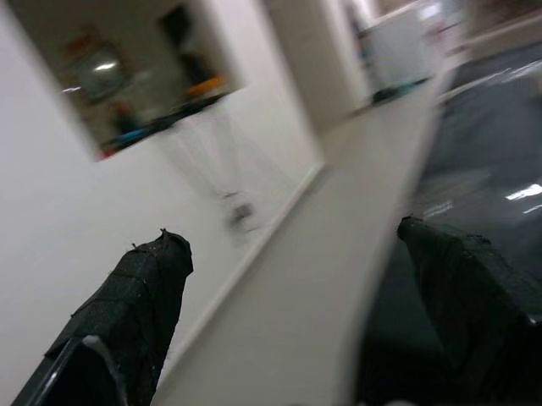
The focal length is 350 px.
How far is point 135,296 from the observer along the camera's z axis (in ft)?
0.229

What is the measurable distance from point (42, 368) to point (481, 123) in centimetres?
63.7

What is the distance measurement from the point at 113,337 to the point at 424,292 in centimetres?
7.7

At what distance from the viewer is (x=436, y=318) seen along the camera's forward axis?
86 millimetres

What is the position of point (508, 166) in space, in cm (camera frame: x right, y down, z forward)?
(28.6, -4.3, 41.2)

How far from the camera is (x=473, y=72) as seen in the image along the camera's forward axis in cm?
80.6

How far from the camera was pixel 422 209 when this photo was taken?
1.311 ft

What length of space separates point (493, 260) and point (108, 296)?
0.080 meters

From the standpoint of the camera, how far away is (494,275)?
0.068 m

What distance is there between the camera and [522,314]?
60mm

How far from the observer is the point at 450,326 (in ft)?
0.264

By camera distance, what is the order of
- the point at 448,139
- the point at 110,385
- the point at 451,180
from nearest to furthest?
the point at 110,385 < the point at 451,180 < the point at 448,139

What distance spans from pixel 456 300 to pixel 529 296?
1.7cm

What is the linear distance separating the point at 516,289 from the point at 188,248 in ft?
0.275

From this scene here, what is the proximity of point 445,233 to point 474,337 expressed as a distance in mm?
25

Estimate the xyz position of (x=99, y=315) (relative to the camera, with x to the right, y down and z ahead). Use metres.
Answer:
(-0.033, 0.022, 0.064)

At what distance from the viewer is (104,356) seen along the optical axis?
6.1cm

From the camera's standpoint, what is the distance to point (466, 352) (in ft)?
0.245

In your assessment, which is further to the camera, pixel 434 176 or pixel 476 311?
pixel 434 176

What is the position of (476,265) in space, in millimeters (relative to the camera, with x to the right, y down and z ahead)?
(43, 13, 72)

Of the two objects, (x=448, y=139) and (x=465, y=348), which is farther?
(x=448, y=139)

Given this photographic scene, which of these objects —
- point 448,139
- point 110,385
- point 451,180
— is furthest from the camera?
point 448,139

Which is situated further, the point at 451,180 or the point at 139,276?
the point at 451,180
